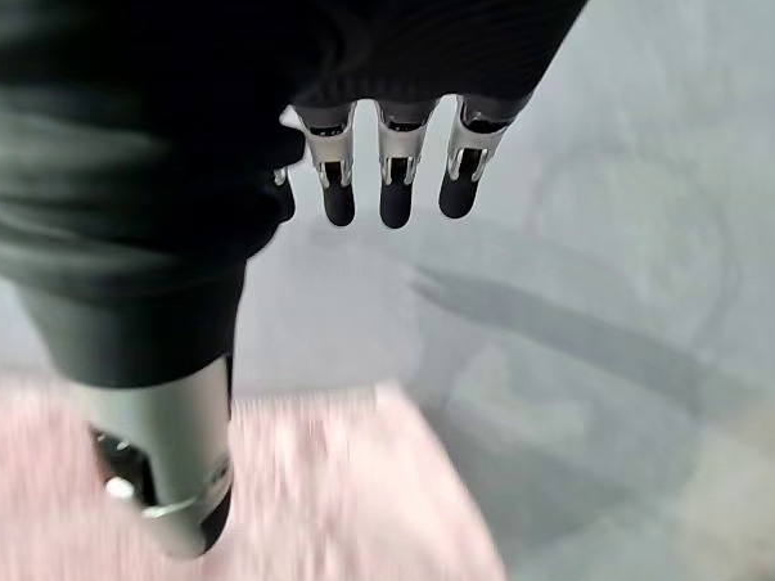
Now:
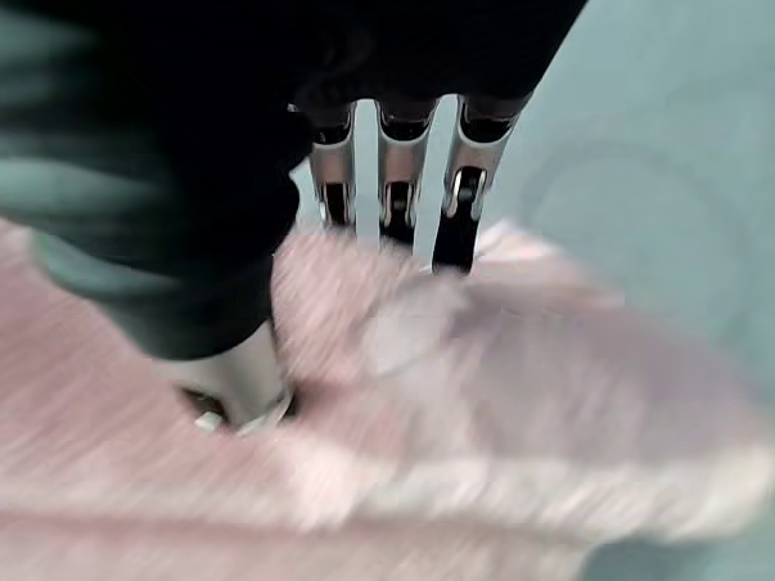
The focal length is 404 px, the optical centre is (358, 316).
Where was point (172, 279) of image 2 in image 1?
on the gripper
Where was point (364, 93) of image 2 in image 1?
on the gripper
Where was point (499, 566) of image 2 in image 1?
out of view
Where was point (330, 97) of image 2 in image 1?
on the gripper
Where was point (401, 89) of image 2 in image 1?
on the gripper
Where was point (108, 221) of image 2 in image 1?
on the gripper
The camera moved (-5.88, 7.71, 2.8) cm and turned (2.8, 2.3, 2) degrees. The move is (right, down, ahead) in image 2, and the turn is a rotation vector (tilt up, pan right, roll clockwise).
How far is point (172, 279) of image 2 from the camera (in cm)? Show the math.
Match in image 1: it moves with the camera, so can't triangulate
Estimated depth ≈ 6.7 cm
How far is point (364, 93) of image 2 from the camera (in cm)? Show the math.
Match in image 1: it moves with the camera, so can't triangulate
Estimated depth ≈ 7.4 cm
